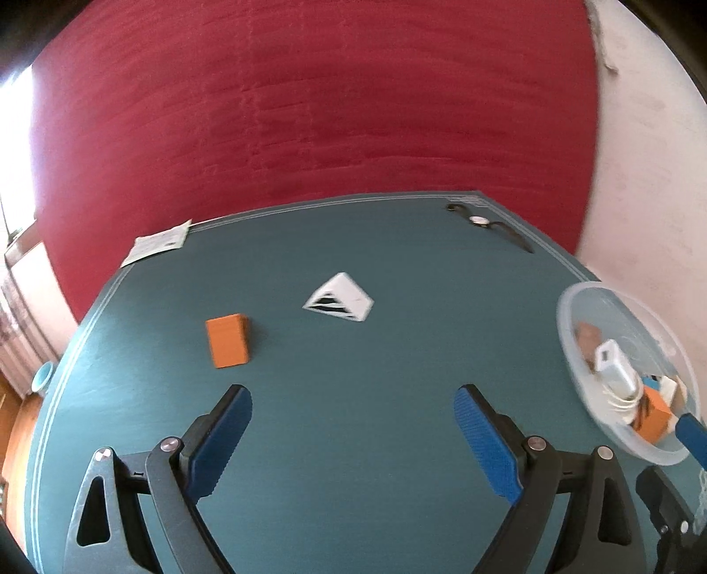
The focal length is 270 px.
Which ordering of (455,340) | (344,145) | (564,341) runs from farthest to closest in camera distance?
1. (344,145)
2. (455,340)
3. (564,341)

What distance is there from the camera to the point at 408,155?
1.579 feet

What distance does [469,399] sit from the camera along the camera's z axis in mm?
97

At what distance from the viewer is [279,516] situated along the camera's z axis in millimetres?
119

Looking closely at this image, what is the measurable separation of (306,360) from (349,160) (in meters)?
0.424

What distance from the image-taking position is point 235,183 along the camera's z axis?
1.480 feet

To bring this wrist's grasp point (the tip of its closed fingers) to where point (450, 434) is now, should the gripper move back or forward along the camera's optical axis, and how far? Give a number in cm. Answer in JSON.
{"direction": "forward", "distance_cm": 2.6}

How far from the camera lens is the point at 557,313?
235 mm

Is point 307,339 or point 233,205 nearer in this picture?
point 307,339

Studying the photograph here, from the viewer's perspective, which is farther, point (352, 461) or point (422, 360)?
point (422, 360)

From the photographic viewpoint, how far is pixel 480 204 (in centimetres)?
47.0

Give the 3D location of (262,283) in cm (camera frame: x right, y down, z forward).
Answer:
(-10.4, -3.1, 29.1)

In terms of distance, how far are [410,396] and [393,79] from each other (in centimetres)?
53.6

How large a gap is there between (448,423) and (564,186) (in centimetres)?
79.5

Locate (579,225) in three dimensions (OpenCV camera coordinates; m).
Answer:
(0.746, -0.283, 0.646)

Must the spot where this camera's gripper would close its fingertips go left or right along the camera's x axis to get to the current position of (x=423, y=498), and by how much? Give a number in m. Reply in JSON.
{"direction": "right", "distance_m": 0.039}

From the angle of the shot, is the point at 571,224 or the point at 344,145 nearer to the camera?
the point at 344,145

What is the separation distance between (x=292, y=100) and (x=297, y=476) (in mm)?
546

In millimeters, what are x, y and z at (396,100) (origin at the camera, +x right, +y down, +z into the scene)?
(78, -404, 405)

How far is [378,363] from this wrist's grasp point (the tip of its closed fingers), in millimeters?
76

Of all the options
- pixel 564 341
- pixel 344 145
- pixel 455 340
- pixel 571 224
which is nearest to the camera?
pixel 564 341

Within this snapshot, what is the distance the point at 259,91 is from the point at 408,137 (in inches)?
11.97

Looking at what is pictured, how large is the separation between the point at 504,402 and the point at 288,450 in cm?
15.2

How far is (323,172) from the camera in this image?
1.570 feet

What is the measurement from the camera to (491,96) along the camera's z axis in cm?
40.1

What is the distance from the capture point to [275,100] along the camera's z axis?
1.222 ft

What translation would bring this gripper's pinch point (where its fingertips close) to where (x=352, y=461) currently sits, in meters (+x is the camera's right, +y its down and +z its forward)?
(-0.001, 0.056, 0.016)
